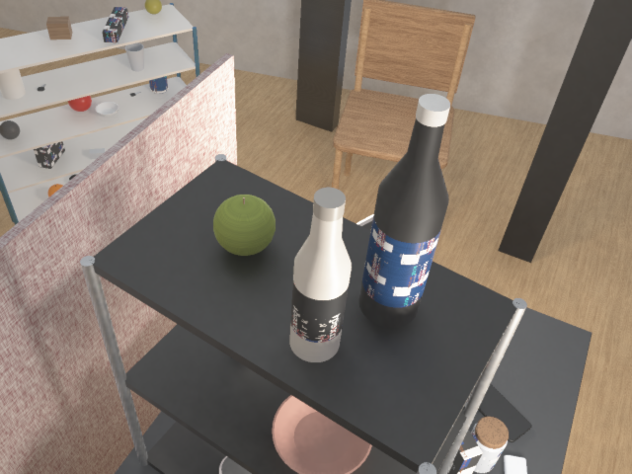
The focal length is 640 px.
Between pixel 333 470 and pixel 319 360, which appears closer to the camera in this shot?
pixel 319 360

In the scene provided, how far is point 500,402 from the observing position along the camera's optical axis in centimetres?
137.6

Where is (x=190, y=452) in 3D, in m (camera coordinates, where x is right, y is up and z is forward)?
(-0.245, -0.420, 1.243)

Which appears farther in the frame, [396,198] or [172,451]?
[172,451]

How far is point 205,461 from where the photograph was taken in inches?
48.52

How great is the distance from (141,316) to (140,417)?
369 millimetres

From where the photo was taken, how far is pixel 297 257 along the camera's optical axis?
65.9 centimetres

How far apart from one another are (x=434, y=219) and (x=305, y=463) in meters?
0.469

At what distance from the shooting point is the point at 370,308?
778 mm

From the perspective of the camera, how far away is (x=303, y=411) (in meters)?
1.002

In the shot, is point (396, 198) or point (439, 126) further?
point (396, 198)

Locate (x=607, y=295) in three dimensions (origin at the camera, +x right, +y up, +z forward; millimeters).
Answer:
(1172, -236, 2563)

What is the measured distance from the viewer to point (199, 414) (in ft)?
3.265

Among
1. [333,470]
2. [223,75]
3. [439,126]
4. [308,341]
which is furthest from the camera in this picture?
[223,75]

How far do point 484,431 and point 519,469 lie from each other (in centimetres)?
13.9

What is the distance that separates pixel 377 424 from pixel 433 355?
0.382 ft

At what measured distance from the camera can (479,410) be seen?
1363 mm

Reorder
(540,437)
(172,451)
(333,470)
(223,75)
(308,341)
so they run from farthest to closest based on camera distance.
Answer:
(223,75) → (540,437) → (172,451) → (333,470) → (308,341)

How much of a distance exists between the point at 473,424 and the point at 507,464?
106 millimetres

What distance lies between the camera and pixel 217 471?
1220 millimetres

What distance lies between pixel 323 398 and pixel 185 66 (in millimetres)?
1938

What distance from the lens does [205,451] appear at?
1.246 metres

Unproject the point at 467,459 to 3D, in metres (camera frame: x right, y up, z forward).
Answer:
(0.266, -0.391, 1.119)
